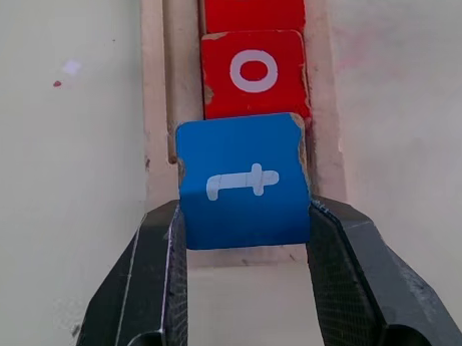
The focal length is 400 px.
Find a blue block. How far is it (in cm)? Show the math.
Position in the image: (244, 184)
Edge pixels: (239, 118), (248, 246)
Size in the image = √((248 − 239)² + (246 − 118)²) = 128 px
True size ≈ 3.1 cm
Depth = focal length × true size / size in the image = 400 × 3.1 / 128 = 9.7 cm
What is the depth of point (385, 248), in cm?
6.9
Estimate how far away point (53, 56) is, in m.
0.13
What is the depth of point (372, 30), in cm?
12.3
